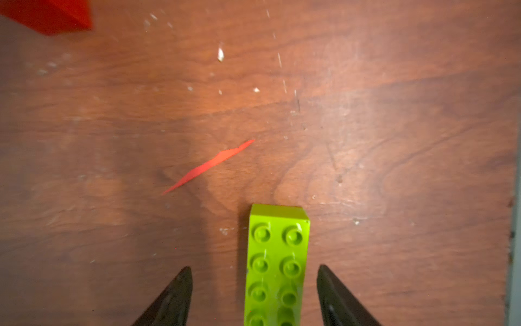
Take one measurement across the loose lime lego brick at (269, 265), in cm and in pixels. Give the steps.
True size ≈ 3.1 cm
Endpoints: (246, 264), (305, 268)
Apparent size = sqrt((305 - 246)^2 + (268 - 264)^2) = 59 px
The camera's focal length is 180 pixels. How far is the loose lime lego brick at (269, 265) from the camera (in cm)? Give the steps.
Depth = focal length * true size / apparent size = 180 * 3.1 / 59 = 9.5 cm
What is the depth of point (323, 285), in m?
0.086
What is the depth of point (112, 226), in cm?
12.7
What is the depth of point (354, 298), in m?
0.071
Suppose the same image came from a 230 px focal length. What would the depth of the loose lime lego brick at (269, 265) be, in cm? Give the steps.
Depth = focal length * true size / apparent size = 230 * 3.1 / 59 = 12.1 cm
